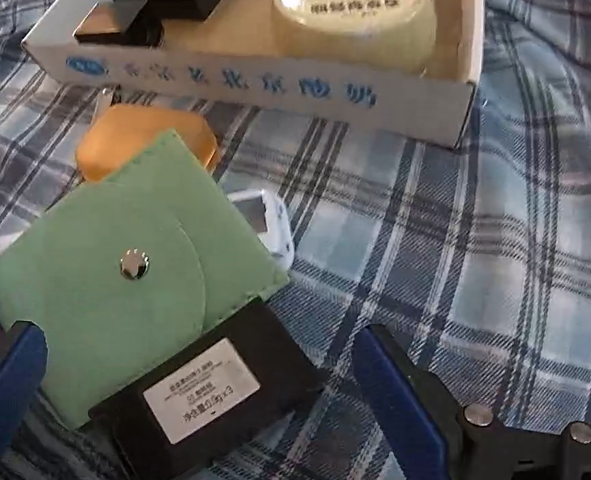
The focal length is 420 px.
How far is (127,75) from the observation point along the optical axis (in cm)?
18.9

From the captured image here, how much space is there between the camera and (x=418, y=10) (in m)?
0.14

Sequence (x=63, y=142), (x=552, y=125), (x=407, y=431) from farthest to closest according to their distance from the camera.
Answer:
(x=63, y=142), (x=552, y=125), (x=407, y=431)

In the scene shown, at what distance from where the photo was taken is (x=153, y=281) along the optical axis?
0.13m

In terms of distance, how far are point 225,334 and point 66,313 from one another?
5.5cm

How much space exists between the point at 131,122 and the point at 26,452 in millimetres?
139

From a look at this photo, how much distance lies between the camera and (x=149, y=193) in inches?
5.30

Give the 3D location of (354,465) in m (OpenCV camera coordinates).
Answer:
(0.022, 0.069, 0.116)

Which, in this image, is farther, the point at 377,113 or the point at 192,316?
the point at 377,113

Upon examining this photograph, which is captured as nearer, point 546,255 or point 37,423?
point 37,423

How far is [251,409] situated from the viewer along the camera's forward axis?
4.35 inches

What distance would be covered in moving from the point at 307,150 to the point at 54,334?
121 mm

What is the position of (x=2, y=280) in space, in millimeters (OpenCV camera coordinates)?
(-102, 16, 122)

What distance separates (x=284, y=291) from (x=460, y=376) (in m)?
0.07

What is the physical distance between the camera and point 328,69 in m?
0.15

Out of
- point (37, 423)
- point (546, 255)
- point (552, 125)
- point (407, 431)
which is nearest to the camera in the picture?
point (407, 431)

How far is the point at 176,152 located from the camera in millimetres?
139

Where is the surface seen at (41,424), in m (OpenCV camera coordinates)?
(-0.081, 0.065, 0.112)

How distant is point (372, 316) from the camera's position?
0.14 meters

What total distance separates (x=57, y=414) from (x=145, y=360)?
1.56 inches

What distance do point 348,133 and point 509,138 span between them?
0.07 m

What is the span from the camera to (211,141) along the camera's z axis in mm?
167
